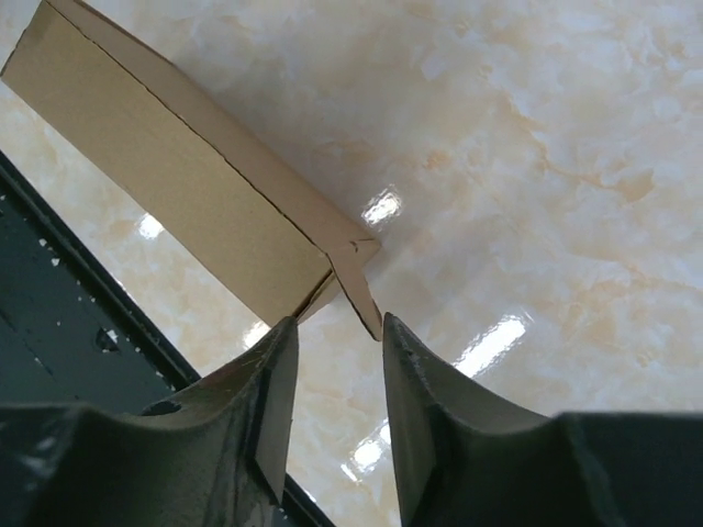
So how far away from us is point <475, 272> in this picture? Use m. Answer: It's roughly 0.257m from the lens.
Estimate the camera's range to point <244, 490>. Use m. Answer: Roughly 0.071m.
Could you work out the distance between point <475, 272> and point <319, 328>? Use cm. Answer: Just about 10.3cm.
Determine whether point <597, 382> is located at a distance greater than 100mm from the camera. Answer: Yep
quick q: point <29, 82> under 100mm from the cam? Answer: Nope
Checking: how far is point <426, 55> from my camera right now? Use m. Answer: Around 0.253m.
